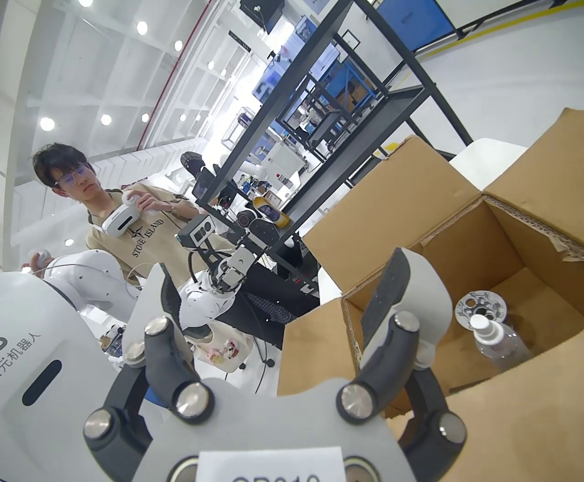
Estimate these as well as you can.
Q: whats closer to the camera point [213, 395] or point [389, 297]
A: Point [213, 395].
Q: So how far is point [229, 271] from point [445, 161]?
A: Roughly 0.353 m.
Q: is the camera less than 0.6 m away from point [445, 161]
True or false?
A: True.
